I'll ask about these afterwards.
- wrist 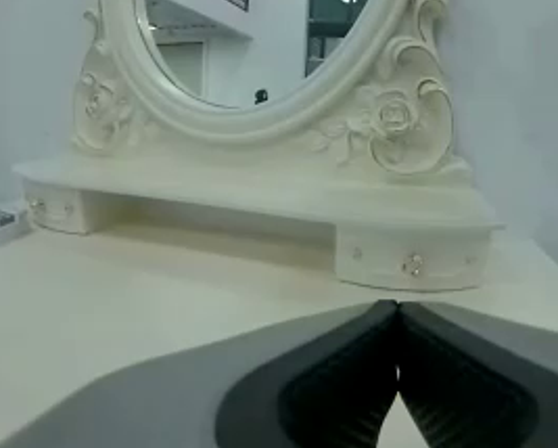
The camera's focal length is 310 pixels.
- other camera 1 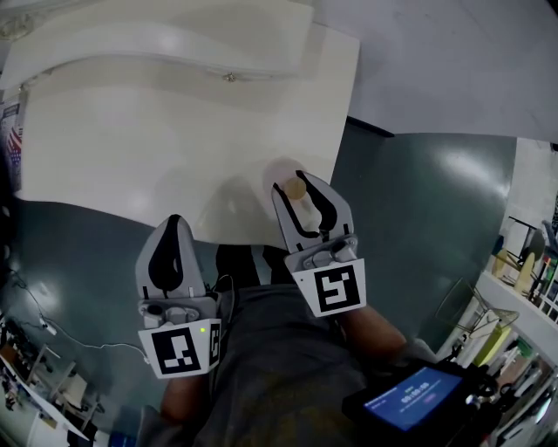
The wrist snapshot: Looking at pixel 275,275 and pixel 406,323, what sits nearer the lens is pixel 406,323.
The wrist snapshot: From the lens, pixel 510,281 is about 312 mm away.
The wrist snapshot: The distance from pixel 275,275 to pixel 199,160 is 223 mm.
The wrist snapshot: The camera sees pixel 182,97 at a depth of 487 mm.
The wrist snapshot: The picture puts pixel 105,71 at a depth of 519 mm.
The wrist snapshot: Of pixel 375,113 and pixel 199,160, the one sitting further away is pixel 199,160.
